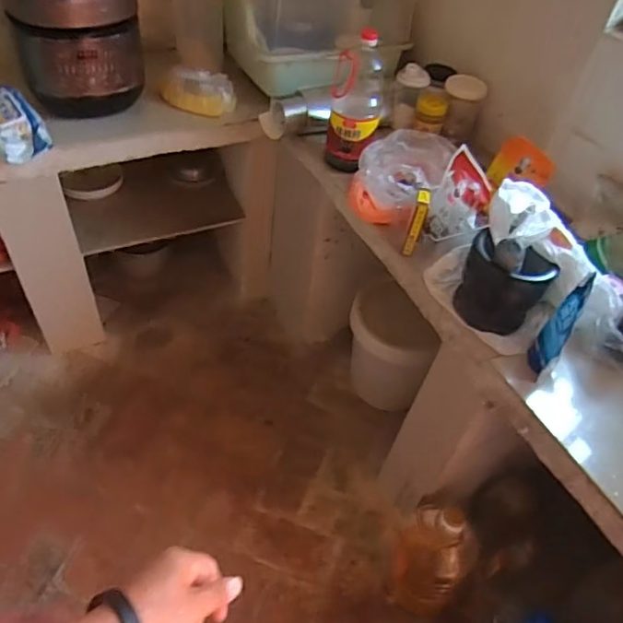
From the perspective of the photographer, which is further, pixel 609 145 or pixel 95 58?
pixel 95 58

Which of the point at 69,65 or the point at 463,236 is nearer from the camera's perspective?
the point at 463,236

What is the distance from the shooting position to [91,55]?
1.193 m

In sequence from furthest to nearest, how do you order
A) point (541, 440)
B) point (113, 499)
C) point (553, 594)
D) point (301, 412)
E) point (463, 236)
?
1. point (301, 412)
2. point (113, 499)
3. point (553, 594)
4. point (463, 236)
5. point (541, 440)

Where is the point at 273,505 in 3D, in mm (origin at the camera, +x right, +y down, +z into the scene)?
(-99, 502, 1394)

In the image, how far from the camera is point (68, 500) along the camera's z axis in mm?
1339

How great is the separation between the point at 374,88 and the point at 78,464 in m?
1.178

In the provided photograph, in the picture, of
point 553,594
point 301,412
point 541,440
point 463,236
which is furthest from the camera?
point 301,412

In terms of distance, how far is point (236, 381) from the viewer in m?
1.586

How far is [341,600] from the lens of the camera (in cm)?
126.6

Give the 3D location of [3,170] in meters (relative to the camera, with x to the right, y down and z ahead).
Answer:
(-0.694, -0.318, 1.212)

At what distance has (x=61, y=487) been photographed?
4.463 ft

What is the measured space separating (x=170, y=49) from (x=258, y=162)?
37.2 centimetres

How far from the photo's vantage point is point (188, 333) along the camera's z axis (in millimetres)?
1686

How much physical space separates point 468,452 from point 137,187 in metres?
1.217

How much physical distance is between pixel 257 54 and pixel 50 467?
117.8cm

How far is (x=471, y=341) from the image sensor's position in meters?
0.940

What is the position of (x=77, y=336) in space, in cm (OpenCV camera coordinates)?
(-69.2, 7.5, 159.6)

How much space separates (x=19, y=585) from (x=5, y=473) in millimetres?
289

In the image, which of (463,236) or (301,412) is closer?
(463,236)

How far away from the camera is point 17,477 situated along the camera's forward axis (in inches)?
53.94

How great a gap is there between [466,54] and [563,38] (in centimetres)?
24.8

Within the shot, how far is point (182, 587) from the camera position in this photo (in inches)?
16.15
